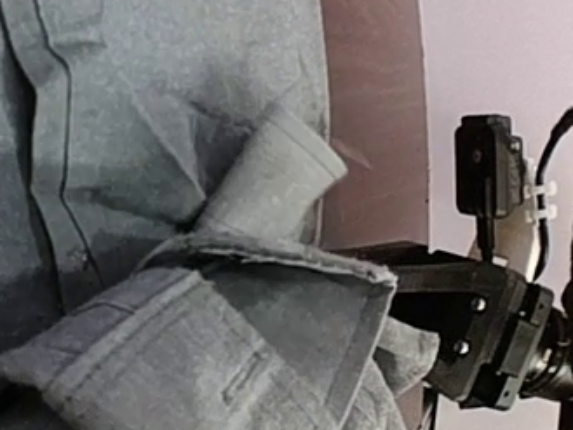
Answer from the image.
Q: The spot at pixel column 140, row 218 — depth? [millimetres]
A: 163 mm
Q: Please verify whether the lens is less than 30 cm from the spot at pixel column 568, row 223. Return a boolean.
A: false
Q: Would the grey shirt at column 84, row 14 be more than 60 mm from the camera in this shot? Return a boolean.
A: true
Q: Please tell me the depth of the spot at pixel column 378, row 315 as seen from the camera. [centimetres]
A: 15.6 cm
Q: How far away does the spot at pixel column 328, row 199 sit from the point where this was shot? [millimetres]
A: 348 mm
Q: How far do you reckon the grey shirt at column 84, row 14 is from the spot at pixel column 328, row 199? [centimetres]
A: 22.9 cm
